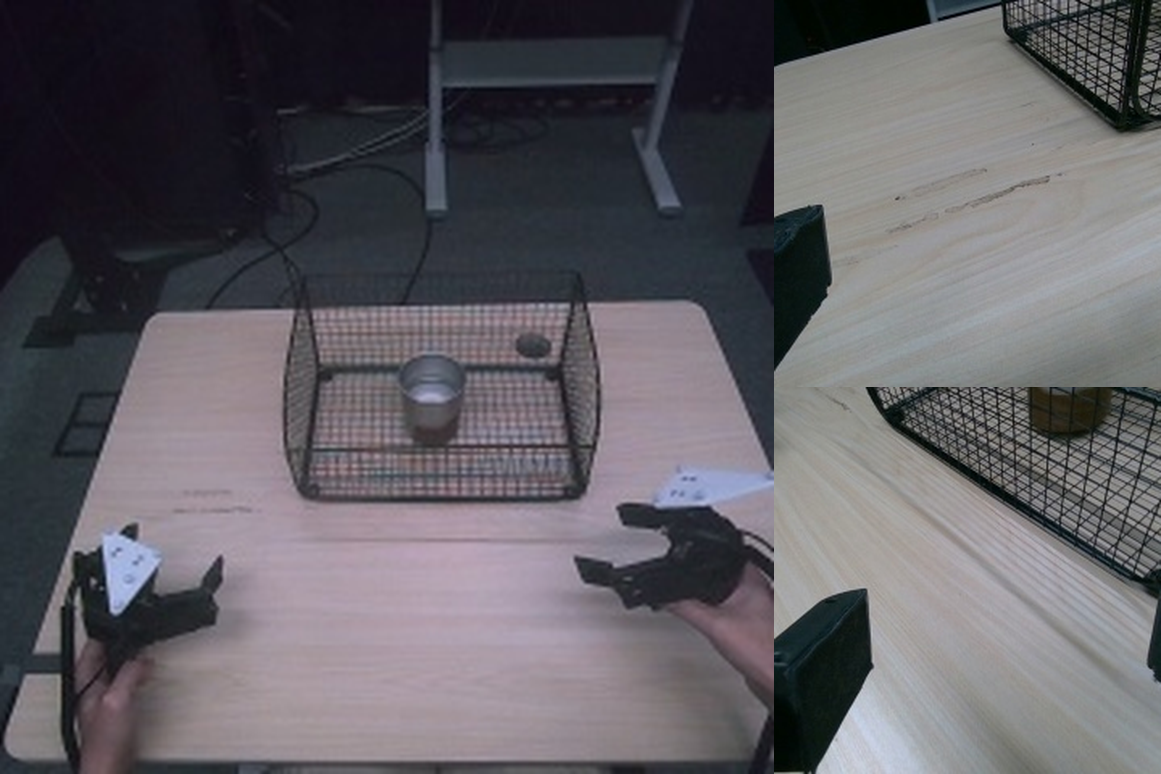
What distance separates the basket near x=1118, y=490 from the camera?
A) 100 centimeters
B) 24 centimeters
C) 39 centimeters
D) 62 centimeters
B

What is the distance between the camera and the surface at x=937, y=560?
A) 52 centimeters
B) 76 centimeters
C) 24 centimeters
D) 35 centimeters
C

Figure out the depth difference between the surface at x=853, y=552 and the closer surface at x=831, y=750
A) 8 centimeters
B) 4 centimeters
A

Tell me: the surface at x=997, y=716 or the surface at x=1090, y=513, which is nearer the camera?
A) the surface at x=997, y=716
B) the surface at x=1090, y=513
A

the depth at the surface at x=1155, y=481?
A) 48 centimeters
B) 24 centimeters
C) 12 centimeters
B

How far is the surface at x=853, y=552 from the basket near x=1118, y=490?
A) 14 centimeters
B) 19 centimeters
B

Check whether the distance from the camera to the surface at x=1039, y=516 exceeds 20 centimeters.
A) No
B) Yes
B

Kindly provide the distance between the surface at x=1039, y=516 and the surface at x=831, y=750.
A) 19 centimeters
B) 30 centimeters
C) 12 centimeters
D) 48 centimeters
A

